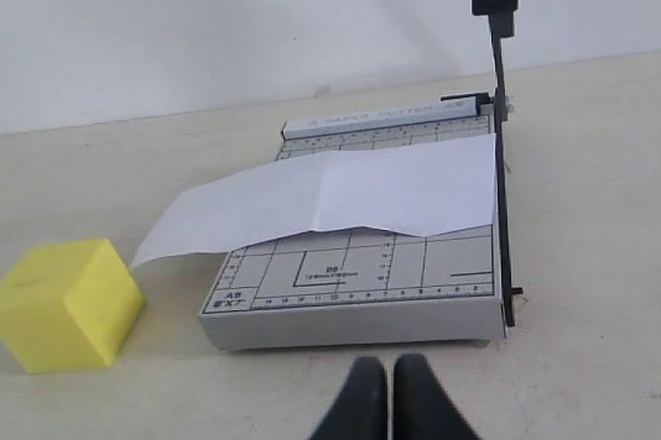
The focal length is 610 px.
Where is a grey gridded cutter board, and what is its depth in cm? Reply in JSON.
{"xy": [354, 286], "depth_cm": 34.9}
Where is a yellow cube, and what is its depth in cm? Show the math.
Location: (71, 299)
Endpoints: (64, 243), (74, 370)
Span in pixels = √((74 − 64)² + (370 − 243)²) = 127 px
Actual span ≈ 8.3 cm
Distance = focal length × actual span ÷ span in pixels = 610 × 8.3 ÷ 127 = 39.9 cm
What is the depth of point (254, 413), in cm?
34.1
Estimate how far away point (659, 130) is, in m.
0.47
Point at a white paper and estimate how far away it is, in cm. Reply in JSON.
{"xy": [431, 188], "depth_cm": 40.8}
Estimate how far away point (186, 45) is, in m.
0.65
